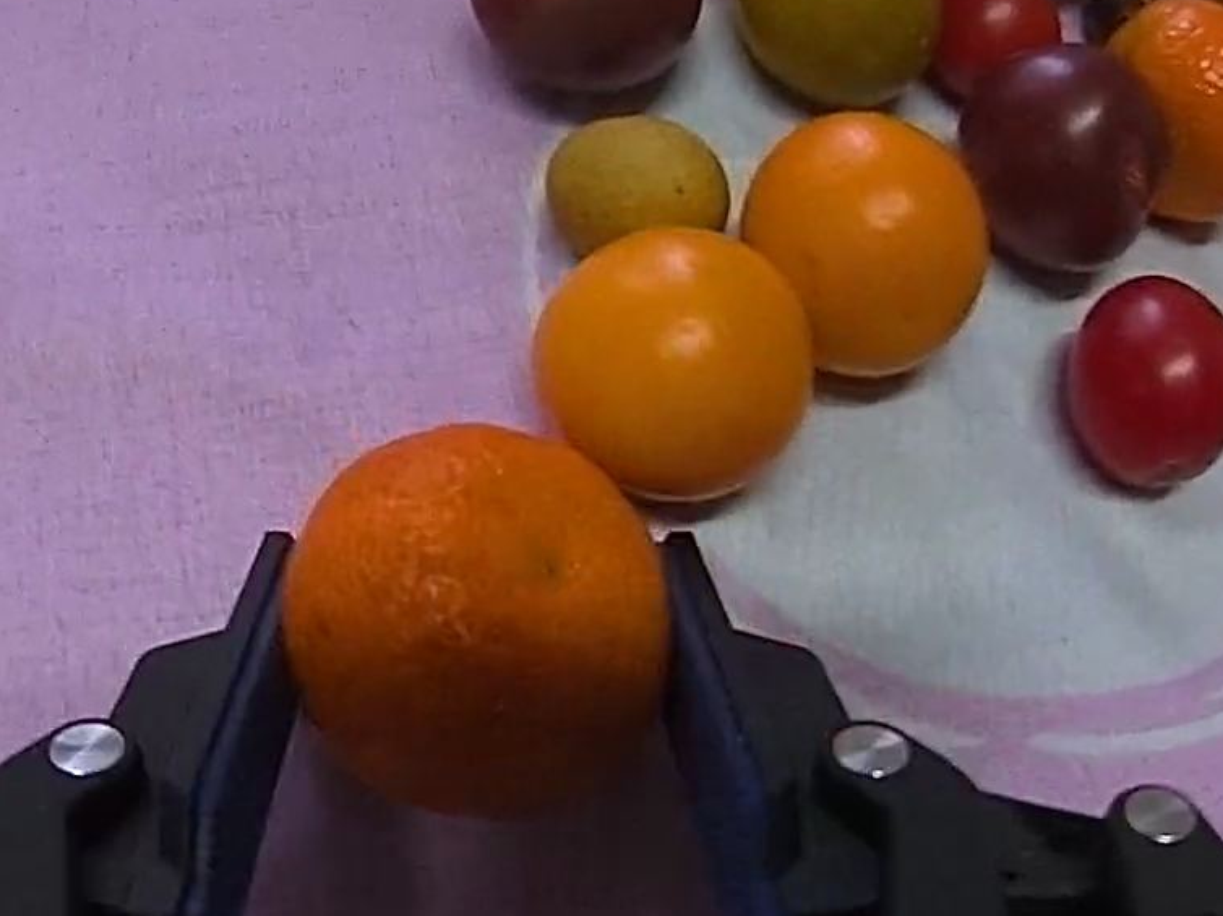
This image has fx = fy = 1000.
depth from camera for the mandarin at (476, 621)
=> 89 millimeters
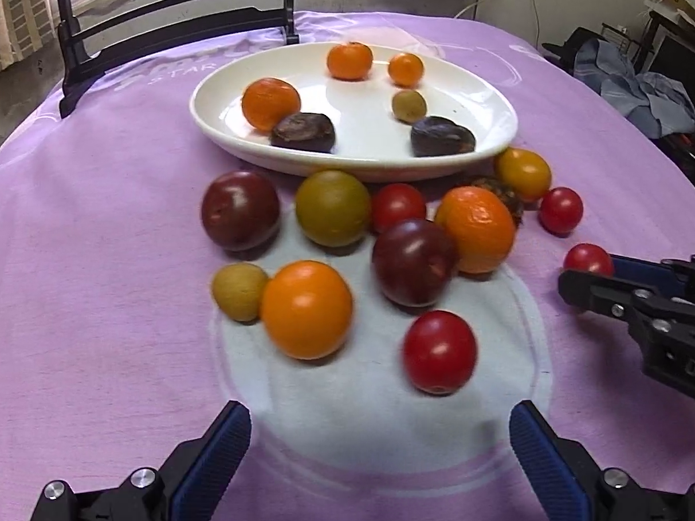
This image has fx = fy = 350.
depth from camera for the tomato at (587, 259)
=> 153 millimeters
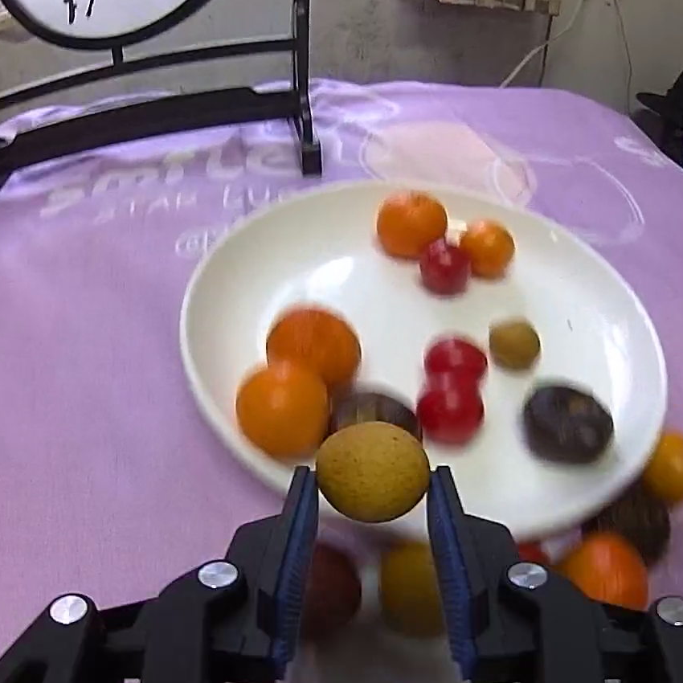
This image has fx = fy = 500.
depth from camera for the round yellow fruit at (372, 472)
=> 110 millimeters
